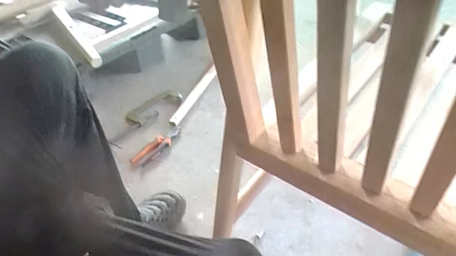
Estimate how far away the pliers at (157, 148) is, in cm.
102.5
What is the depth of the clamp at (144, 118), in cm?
110.9
